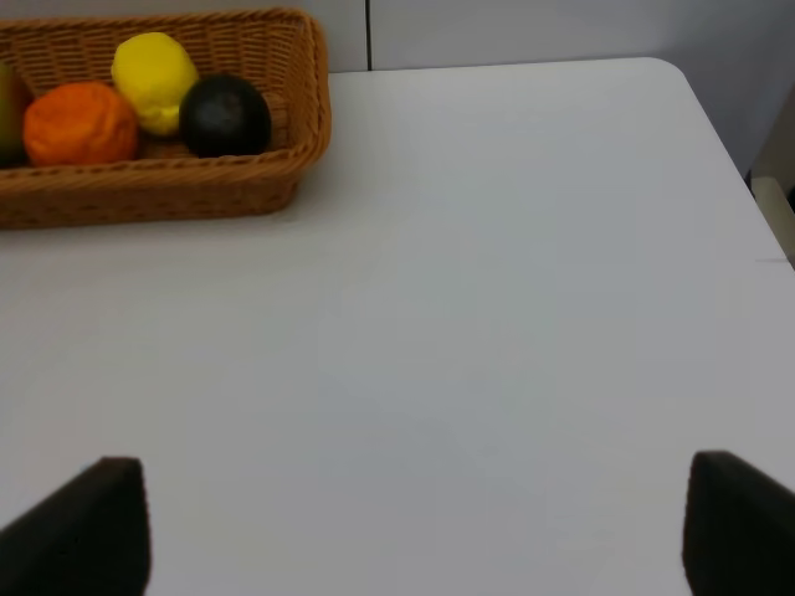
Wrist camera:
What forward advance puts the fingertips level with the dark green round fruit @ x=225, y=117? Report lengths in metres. about 0.422 metres
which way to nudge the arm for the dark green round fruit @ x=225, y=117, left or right left
